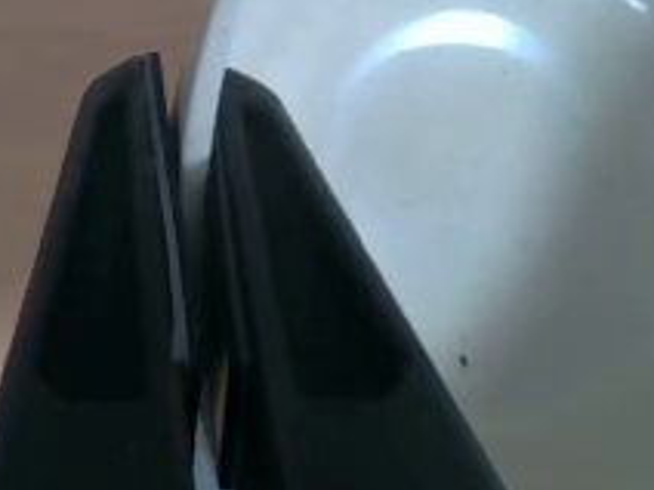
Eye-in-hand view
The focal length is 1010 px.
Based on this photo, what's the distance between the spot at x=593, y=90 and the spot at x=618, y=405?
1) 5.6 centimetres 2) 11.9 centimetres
1)
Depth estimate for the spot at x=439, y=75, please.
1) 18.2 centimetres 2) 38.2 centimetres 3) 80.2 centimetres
1)
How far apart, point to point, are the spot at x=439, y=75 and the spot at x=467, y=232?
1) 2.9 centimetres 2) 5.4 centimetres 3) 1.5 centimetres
1)
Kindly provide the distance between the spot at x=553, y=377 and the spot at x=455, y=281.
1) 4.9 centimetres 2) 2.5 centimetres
2)
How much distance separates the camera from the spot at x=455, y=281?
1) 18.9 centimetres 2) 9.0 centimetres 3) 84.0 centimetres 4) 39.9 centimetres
1)
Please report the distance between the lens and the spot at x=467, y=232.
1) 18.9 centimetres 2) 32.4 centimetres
1)
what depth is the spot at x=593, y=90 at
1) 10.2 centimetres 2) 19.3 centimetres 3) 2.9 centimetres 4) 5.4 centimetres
2)
